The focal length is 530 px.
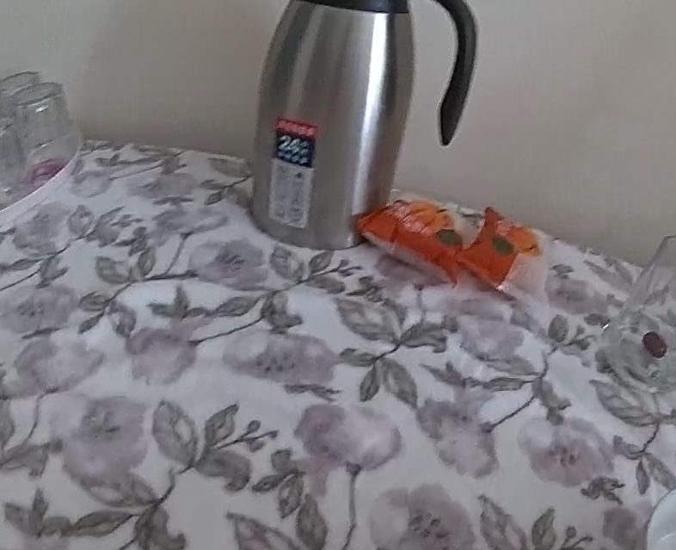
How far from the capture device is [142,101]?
591 millimetres

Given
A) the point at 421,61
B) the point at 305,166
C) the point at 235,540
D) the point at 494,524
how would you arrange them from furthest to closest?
the point at 421,61
the point at 305,166
the point at 494,524
the point at 235,540

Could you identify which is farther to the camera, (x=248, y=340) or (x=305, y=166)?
(x=305, y=166)

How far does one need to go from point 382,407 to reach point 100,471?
7.37 inches

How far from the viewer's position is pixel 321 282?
43.3 centimetres

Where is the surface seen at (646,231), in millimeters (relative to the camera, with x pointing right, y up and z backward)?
(352, 69, -543)

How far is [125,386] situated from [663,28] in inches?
22.58

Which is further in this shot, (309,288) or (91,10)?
(91,10)

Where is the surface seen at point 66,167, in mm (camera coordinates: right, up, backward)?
(-300, 136, -531)

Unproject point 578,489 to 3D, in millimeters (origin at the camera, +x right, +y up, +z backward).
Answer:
(162, -138, -306)

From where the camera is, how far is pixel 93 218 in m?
0.479

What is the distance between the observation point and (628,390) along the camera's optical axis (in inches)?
14.93

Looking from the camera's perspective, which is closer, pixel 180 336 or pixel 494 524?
pixel 494 524

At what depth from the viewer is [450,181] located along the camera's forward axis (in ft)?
1.884

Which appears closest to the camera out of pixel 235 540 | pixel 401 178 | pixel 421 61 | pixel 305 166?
pixel 235 540

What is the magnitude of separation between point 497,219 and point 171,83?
39.4cm

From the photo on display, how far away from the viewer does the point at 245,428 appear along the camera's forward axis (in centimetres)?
31.7

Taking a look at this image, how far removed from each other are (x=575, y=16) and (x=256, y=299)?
405mm

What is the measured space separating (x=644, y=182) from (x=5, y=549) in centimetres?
65.6

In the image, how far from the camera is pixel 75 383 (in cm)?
32.5

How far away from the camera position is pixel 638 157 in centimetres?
50.3

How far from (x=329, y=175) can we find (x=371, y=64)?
0.097 m

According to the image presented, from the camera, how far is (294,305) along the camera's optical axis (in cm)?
39.5
